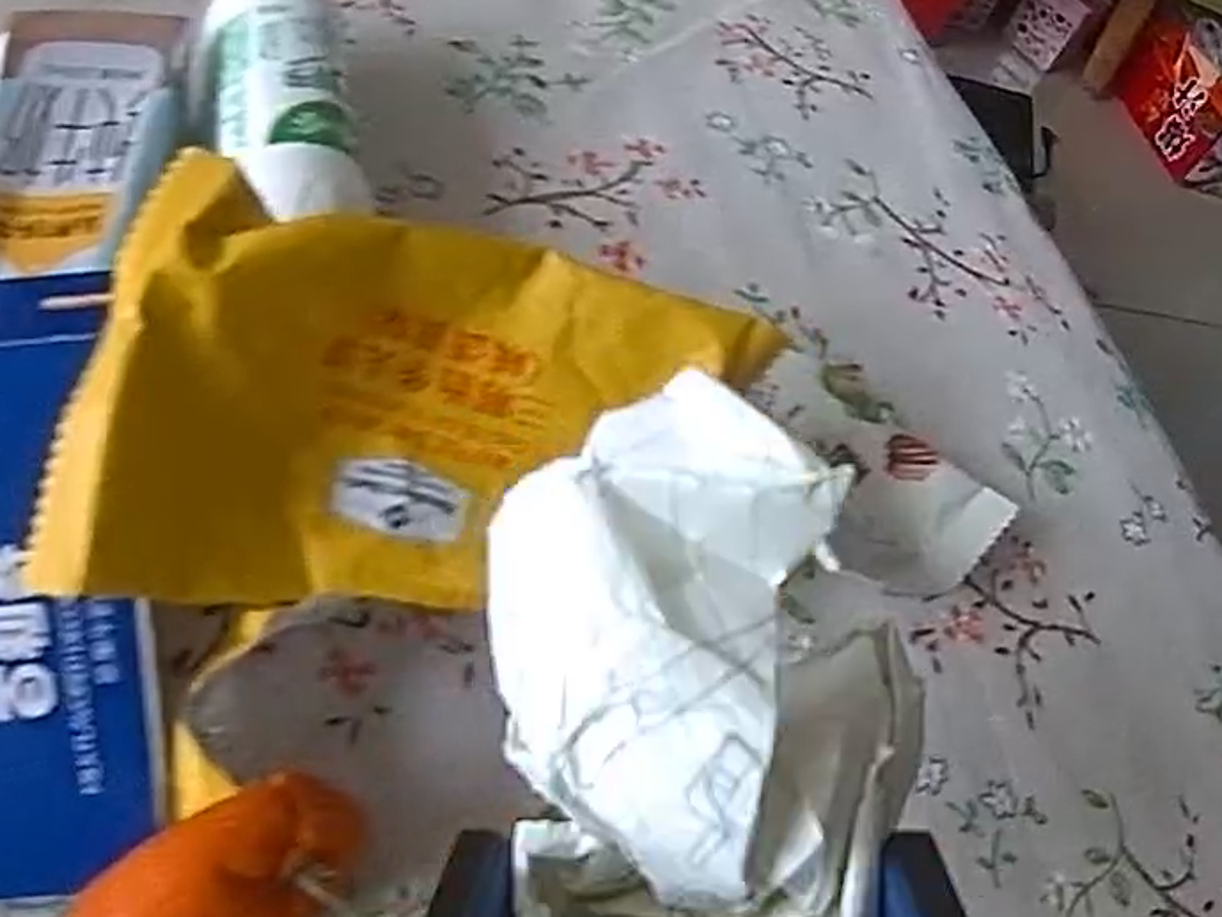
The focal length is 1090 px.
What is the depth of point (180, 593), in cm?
15.5
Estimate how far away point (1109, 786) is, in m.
0.24
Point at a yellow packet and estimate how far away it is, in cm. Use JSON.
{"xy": [302, 408], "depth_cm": 16.9}
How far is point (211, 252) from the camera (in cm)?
14.8
